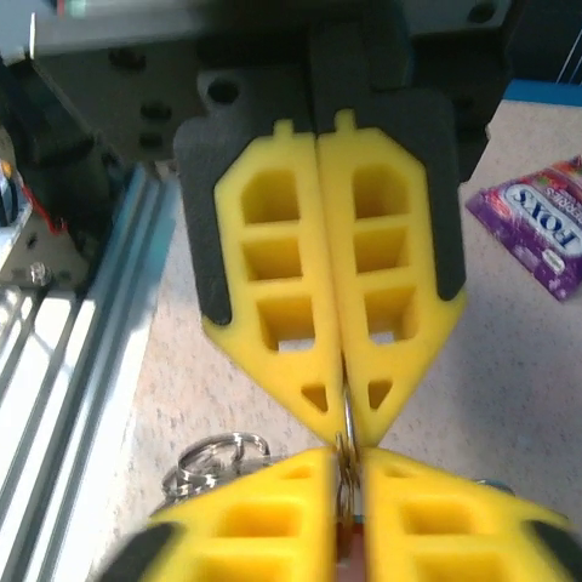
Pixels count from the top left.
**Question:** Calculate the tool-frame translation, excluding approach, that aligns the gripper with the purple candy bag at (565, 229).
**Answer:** 20.7 centimeters right, 6.9 centimeters down

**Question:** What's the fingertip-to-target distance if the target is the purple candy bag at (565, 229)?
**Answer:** 42.0 centimeters

